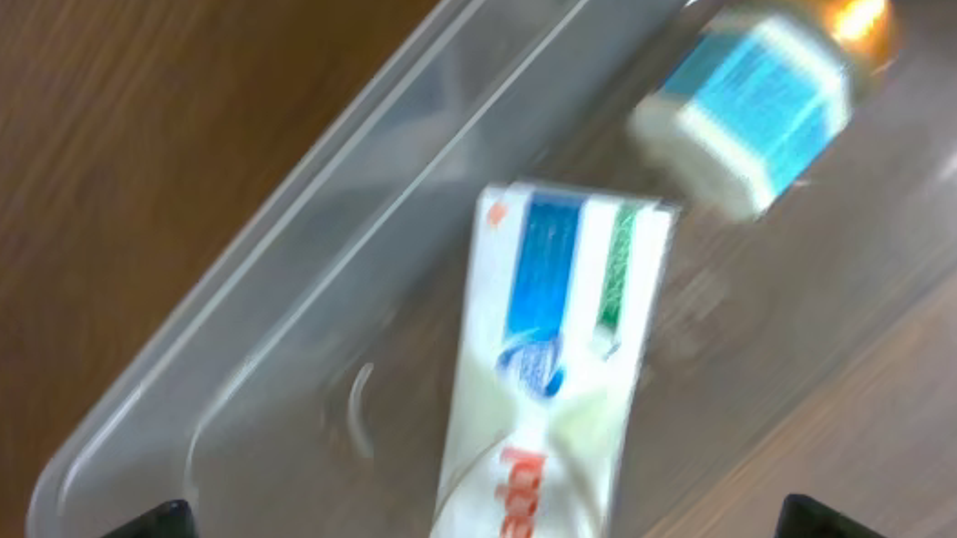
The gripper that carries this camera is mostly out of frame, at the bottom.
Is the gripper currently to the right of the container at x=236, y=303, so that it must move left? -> Yep.
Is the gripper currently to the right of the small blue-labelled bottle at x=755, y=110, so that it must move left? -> Nope.
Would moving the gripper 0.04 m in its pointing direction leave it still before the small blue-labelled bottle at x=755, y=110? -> Yep.
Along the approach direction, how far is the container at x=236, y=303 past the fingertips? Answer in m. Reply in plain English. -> Depth-wise, along the approach, the container at x=236, y=303 lies in front of the fingers by 0.120 m.
